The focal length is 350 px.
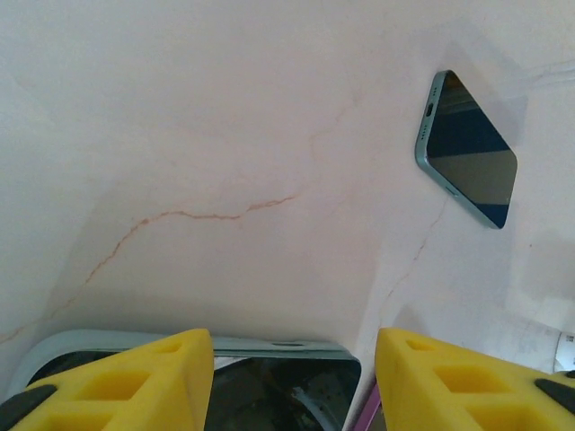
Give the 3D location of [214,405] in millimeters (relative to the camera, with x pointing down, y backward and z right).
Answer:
(72, -133, -28)

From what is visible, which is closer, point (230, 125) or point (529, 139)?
point (230, 125)

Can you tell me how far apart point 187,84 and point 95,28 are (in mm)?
32

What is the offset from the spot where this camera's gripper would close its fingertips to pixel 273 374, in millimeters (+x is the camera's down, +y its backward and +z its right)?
(33, -57, -8)

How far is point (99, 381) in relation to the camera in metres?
0.07

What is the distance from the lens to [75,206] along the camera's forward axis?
109 mm

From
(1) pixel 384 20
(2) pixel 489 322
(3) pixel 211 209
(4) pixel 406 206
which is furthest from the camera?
(2) pixel 489 322

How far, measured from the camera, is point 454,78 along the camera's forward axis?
0.24m

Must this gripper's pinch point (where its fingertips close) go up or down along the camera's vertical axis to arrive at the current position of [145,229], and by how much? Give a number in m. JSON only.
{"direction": "up", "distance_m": 0.030}

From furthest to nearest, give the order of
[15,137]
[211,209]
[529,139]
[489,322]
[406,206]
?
[529,139] → [489,322] → [406,206] → [211,209] → [15,137]

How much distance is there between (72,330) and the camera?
111 mm

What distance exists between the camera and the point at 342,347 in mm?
192

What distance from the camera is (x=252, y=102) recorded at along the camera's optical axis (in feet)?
0.48

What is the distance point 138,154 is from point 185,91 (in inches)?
1.16

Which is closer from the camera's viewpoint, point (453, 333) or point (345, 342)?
point (345, 342)

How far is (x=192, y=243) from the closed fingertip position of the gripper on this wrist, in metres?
0.06

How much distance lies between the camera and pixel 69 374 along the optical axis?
2.67 inches

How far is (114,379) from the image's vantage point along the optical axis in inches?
2.79

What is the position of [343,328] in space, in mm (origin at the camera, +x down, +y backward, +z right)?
(63, -197, 31)

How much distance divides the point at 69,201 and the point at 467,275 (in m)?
0.29

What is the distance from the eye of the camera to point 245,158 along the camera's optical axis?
0.483 ft

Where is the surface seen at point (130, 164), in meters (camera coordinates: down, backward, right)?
(-0.017, -0.118, -0.053)

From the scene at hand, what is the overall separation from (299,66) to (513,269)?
332 millimetres

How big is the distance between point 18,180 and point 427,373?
0.12 metres

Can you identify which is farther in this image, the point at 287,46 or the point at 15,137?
the point at 287,46

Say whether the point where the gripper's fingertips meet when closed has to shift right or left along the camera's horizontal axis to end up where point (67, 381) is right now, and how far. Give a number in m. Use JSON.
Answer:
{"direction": "left", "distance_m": 0.043}

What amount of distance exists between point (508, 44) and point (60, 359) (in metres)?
0.39
